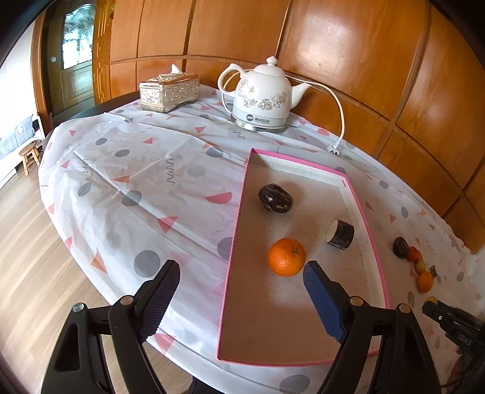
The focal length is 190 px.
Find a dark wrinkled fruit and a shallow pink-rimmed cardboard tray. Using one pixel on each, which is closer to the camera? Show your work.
Dark wrinkled fruit: pixel (276, 200), depth ≈ 22.6 cm
Shallow pink-rimmed cardboard tray: pixel (270, 325), depth ≈ 15.0 cm
Depths: 15.0 < 22.6
Closer to the camera: shallow pink-rimmed cardboard tray
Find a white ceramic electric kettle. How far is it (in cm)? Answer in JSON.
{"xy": [265, 97], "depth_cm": 36.6}
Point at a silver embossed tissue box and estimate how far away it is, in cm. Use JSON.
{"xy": [165, 92], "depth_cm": 40.5}
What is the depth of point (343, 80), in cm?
36.0
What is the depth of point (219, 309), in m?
0.157
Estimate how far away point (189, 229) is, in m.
0.208
